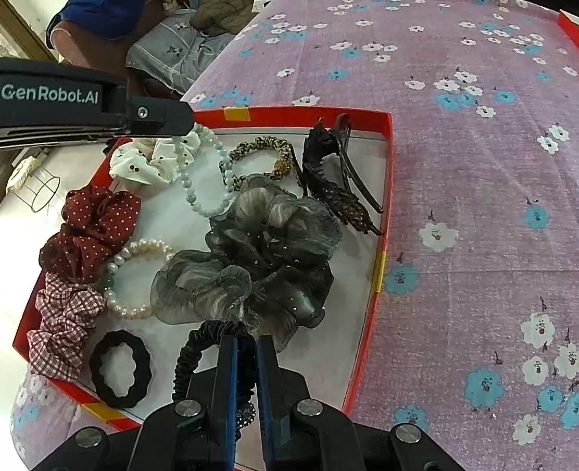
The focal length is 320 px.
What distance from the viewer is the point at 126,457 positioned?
56 millimetres

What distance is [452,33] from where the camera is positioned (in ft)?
1.12

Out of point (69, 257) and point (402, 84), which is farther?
point (402, 84)

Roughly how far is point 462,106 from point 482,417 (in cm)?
26.4

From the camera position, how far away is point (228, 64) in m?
0.40

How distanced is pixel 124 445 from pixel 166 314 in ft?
0.31

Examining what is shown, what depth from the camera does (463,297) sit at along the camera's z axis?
0.577 ft

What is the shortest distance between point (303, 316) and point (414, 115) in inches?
8.62

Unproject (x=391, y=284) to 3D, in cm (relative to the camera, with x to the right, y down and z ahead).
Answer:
(6.5, 3.0, 19.2)

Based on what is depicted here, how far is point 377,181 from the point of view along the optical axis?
229mm

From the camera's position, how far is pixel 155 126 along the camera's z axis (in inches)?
5.27

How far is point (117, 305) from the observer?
0.685 feet

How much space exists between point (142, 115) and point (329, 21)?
436 mm

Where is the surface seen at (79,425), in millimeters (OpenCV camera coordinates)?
(-155, 143, 171)

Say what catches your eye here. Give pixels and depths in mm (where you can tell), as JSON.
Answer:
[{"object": "dark red polka-dot scrunchie", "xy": [90, 230], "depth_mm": 225}, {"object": "large grey organza scrunchie", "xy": [251, 261], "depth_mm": 172}, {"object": "black ruched satin hair tie", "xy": [189, 360]}, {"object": "white pearl bracelet", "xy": [134, 277]}, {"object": "pale green beaded bracelet", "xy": [202, 175]}, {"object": "red gingham scrunchie", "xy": [64, 323], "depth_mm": 184}]

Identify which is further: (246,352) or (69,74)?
(246,352)

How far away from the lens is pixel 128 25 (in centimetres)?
129.1

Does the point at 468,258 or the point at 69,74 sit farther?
the point at 468,258
